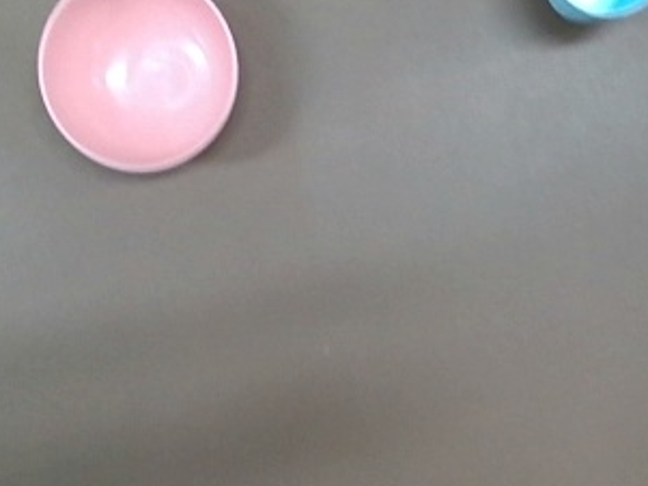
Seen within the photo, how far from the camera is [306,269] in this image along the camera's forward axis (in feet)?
2.041

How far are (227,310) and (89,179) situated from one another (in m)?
0.141

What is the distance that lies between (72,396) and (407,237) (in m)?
0.281

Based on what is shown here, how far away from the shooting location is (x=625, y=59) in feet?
1.918

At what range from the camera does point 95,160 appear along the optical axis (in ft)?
2.084

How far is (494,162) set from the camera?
1.971 ft

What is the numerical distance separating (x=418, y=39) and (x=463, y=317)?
20.6 centimetres

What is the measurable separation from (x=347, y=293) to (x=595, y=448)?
8.59 inches

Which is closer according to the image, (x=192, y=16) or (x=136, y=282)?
(x=192, y=16)

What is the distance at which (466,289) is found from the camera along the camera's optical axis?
609 millimetres

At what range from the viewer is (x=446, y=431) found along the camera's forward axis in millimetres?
617

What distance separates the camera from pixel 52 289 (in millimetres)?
645

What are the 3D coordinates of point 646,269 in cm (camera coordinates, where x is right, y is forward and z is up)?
(23.7, 59.2, -2.0)

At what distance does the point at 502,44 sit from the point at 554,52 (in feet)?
0.124

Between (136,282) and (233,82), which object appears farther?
(136,282)

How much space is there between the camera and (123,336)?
0.642 metres

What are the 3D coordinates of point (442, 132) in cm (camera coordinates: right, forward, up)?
(8.7, 60.4, 8.1)

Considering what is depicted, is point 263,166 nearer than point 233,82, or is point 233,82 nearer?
point 233,82

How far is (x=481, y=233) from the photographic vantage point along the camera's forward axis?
605 mm

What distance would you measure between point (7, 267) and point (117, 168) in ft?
0.434

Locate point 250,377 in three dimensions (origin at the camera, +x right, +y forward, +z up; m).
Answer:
(-0.053, 0.632, -0.101)
